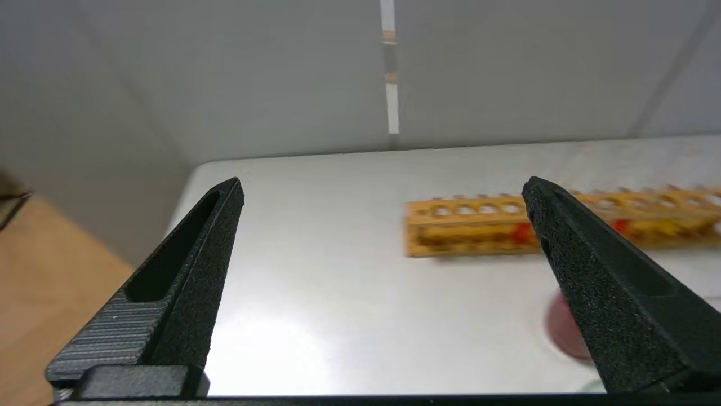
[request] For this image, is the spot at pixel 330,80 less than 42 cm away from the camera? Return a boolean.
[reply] False
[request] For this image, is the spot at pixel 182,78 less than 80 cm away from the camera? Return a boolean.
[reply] True
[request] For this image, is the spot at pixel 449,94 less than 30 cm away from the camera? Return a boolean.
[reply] False
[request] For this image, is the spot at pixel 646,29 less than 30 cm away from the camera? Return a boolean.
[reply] False
